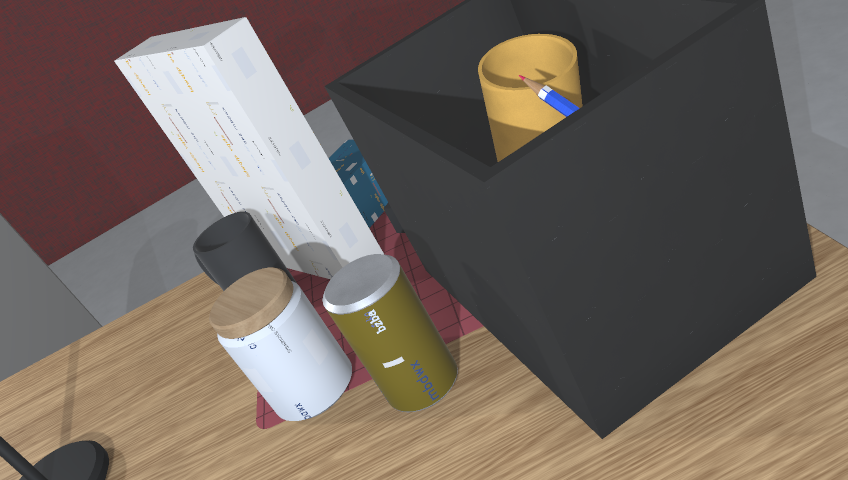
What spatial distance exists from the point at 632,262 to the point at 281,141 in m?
0.39

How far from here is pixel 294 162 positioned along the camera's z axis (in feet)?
2.37

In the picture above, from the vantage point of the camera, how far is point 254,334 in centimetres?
59.3

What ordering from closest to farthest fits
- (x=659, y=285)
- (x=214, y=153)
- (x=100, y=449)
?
(x=659, y=285) → (x=100, y=449) → (x=214, y=153)

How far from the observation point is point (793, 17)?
2.66 meters

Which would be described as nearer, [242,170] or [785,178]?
[785,178]

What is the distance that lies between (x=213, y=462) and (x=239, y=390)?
0.09 metres

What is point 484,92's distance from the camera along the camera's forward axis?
1.873 ft

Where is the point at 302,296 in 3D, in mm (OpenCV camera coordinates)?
(-103, 48, 622)

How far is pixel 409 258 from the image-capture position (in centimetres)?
78.7

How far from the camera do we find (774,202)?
48.7cm

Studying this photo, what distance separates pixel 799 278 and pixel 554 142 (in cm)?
24.9

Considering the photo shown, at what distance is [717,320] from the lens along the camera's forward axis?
0.51 meters

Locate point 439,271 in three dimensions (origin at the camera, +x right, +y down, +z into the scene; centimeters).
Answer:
(1.4, 2.9, 68.4)

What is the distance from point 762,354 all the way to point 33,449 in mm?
746

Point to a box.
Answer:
(249,142)

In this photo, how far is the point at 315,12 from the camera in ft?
12.97

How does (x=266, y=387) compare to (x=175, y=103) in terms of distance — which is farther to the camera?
(x=175, y=103)

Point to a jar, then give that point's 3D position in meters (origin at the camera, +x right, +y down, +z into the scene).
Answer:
[281, 344], at (-0.117, 0.086, 0.599)
